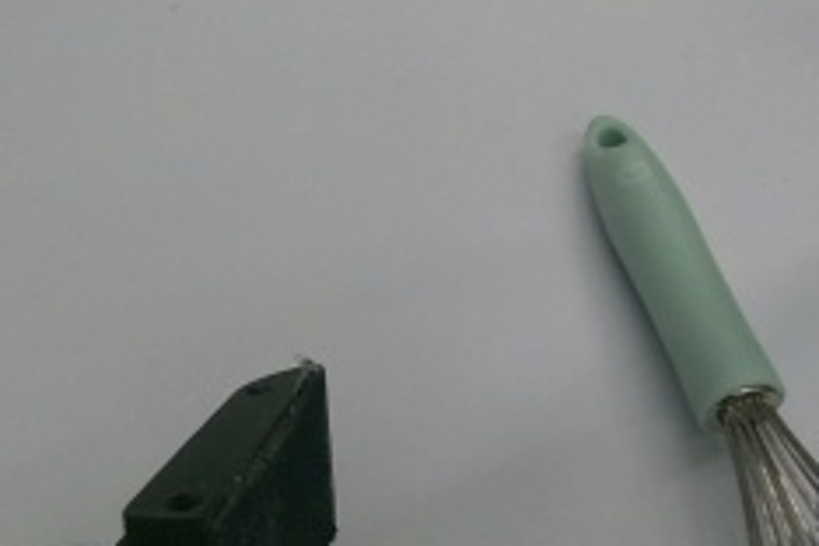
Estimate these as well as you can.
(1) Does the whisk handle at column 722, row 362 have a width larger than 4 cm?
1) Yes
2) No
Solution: 2
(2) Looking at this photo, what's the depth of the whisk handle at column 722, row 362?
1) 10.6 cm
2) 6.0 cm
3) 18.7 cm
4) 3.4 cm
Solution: 3
